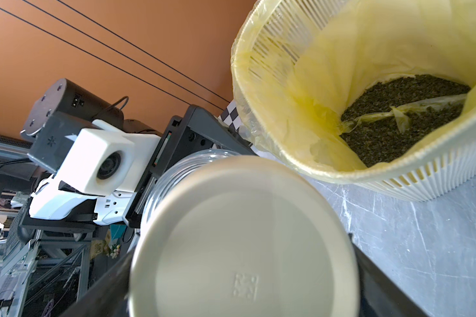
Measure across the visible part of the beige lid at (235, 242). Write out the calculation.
True size ≈ 7.2 cm
Opposite edges: (139, 242), (350, 242)
Size in pixels = 350 − 139 = 211 px
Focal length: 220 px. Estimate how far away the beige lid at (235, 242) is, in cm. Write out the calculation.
Distance = focal length × true size ÷ size in pixels = 220 × 7.2 ÷ 211 = 7.5 cm
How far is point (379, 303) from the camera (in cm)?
7.0
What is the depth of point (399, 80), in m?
0.40
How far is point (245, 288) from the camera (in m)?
0.07
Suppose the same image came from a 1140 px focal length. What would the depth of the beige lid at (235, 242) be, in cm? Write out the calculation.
Distance = focal length × true size ÷ size in pixels = 1140 × 7.2 ÷ 211 = 38.9 cm
